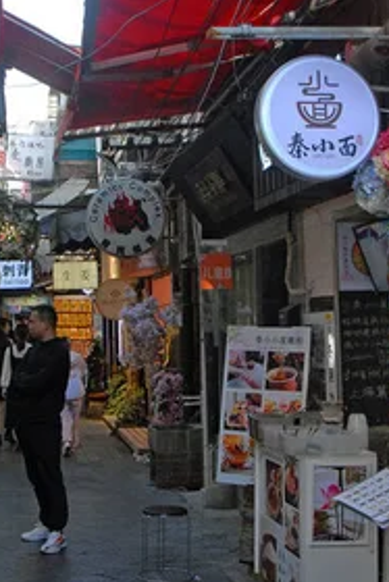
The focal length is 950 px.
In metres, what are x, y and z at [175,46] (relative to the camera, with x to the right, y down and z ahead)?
(-0.18, -2.45, 9.35)

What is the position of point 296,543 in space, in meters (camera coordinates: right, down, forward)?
(0.73, 1.82, 7.29)

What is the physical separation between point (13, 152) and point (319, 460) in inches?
799

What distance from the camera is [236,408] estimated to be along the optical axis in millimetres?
9658

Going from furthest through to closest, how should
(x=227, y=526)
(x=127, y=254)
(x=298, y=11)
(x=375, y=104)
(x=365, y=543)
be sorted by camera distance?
(x=127, y=254)
(x=227, y=526)
(x=298, y=11)
(x=365, y=543)
(x=375, y=104)

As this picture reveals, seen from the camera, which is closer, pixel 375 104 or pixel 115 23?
pixel 375 104

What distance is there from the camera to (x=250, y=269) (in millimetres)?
11531

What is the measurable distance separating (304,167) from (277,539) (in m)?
3.22

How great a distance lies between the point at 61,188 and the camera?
24.6 metres

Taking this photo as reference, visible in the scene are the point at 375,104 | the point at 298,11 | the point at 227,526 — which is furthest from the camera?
the point at 227,526

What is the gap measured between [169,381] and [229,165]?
15.6ft

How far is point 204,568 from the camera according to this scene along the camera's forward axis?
8.83 m

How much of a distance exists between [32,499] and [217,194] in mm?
4400

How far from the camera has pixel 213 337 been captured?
41.4ft

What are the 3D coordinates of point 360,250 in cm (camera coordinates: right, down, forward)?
(144, -36, 841)

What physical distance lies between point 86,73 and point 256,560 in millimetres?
4944

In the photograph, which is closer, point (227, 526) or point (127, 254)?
point (227, 526)

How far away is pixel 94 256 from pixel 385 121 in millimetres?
18851

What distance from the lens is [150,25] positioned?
8.57 meters

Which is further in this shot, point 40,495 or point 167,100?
point 167,100

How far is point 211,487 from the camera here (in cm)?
1165

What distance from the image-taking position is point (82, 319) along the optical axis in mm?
28494

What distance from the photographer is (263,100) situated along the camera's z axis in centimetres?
601
